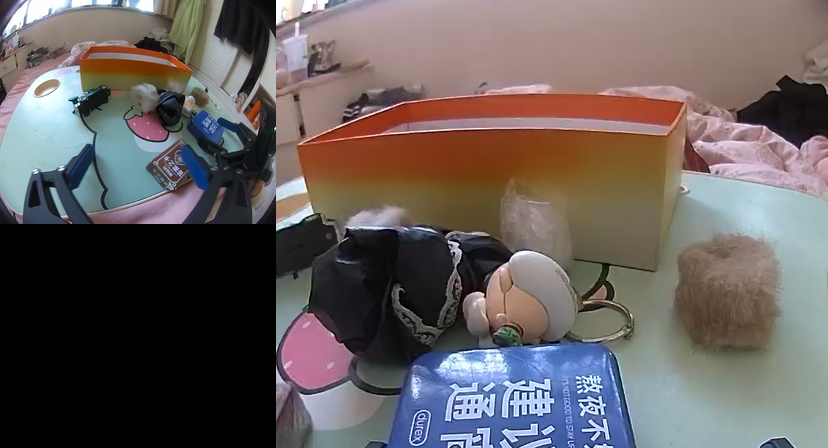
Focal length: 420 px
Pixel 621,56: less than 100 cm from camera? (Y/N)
N
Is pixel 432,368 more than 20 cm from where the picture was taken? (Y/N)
N
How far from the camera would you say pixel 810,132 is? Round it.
93 cm
